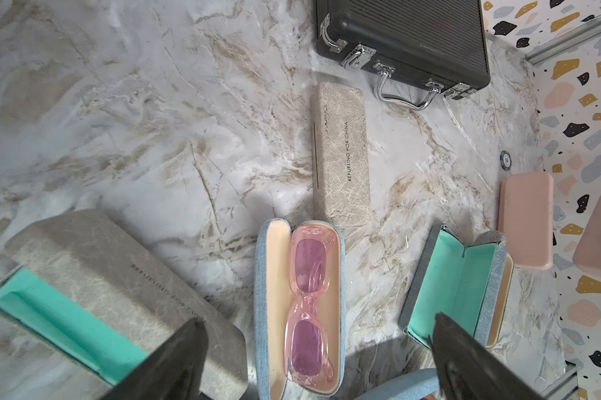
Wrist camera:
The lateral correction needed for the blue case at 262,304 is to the left.
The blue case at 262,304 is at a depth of 21.1 cm.
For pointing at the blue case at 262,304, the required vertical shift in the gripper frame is down.
